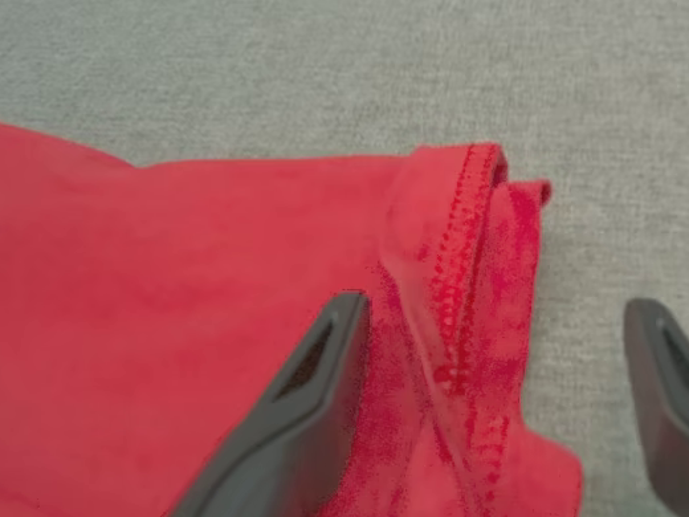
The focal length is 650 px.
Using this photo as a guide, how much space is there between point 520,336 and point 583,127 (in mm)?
66

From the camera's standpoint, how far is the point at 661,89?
15.8 cm

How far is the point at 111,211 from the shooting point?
16.1 centimetres

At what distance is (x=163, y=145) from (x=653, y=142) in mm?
130

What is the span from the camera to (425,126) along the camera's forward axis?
17.1 cm

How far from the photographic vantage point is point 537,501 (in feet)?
0.330

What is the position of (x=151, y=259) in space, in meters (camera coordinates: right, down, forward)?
(-0.038, 0.000, 0.148)

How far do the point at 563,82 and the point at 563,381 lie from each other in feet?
0.295

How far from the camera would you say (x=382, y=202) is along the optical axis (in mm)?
143

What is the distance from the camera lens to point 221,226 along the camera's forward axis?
0.152 m

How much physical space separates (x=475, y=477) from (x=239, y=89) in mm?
141

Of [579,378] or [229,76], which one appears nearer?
[579,378]

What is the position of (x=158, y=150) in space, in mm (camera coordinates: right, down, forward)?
(-48, -29, 194)

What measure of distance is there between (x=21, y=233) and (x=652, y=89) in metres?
0.153

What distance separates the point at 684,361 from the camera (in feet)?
0.273

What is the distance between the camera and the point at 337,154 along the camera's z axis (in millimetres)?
173

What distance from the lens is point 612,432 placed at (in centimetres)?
10.8

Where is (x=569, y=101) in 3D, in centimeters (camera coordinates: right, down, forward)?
(5.8, -4.2, 16.4)

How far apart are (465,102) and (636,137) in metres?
0.047
